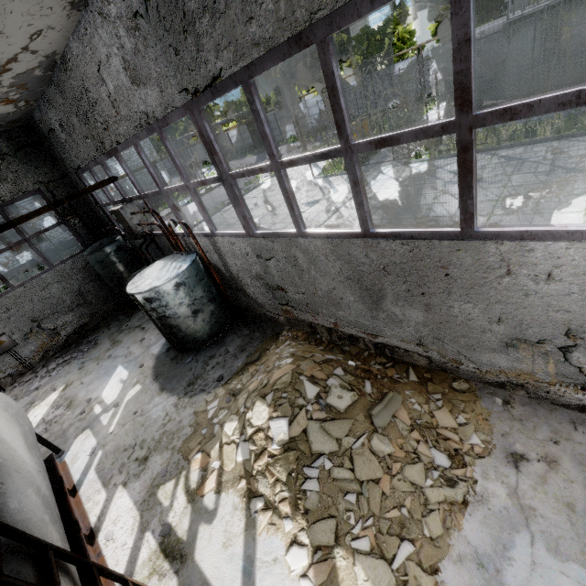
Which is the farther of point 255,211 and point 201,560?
point 255,211

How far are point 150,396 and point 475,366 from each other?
702cm

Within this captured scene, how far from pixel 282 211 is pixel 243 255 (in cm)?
997

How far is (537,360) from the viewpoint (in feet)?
12.5

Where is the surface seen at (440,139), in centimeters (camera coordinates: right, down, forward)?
(785, -815, 1556)

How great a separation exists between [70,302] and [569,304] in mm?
14240

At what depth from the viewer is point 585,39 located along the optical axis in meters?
13.4

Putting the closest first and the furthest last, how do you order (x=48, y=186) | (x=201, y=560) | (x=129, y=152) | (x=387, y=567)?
(x=387, y=567) < (x=201, y=560) < (x=48, y=186) < (x=129, y=152)

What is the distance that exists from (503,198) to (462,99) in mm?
8251

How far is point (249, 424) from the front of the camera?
4.86 metres

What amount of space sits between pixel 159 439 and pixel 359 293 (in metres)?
5.01

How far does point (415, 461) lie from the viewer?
4059mm

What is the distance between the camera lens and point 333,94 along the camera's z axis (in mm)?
3330

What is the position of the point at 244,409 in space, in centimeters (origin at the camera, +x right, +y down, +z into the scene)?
(-85, 206, 516)

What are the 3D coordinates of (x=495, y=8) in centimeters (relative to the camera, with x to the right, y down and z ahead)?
(1767, -2477, 2553)

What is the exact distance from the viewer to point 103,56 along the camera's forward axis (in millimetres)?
5320

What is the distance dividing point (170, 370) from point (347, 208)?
9615mm

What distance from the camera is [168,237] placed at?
8203 millimetres

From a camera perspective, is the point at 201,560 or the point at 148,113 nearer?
the point at 201,560

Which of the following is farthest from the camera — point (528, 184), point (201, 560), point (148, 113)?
point (528, 184)

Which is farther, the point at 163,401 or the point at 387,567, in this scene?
the point at 163,401

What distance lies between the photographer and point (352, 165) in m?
3.73

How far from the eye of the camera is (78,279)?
1146 centimetres
